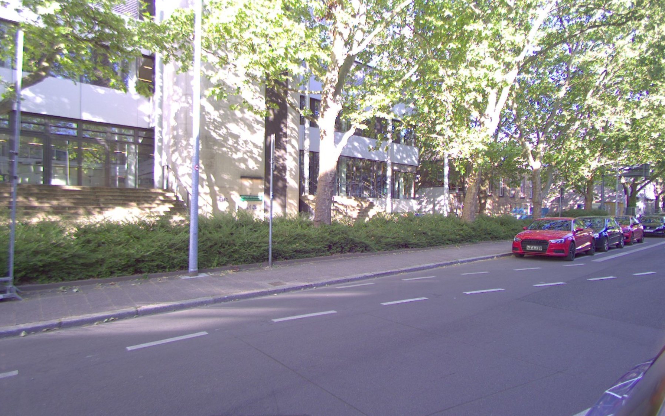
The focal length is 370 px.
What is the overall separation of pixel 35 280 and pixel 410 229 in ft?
36.5

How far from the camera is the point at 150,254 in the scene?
25.1 feet

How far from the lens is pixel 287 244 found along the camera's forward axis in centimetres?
1011

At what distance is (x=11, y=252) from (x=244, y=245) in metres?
4.51

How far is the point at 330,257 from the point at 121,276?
5.41 meters

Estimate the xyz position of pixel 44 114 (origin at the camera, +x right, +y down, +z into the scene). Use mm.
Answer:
(-13256, -4124, 16552)

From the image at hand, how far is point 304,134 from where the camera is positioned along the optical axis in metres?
21.5

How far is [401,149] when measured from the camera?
3326cm

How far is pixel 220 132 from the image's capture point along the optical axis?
1687 cm

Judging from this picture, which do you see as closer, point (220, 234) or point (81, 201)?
point (220, 234)

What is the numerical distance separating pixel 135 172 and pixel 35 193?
261 inches

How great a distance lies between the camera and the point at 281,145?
19.2 metres

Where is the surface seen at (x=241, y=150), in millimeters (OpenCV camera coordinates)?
(-4398, -2648, 17584)

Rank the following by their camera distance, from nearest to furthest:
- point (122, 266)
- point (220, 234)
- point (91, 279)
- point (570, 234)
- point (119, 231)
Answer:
point (91, 279) < point (122, 266) < point (119, 231) < point (220, 234) < point (570, 234)

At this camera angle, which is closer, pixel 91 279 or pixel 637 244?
pixel 91 279

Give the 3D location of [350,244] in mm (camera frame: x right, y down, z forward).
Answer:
(547, 1095, 11411)

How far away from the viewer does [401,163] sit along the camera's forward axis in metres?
33.5

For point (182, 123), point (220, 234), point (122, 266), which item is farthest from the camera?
point (182, 123)

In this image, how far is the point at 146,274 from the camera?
292 inches

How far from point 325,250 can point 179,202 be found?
8.74 m

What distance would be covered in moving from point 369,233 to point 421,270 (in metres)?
3.19

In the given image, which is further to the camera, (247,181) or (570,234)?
(247,181)

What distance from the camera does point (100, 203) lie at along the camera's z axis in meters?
13.3
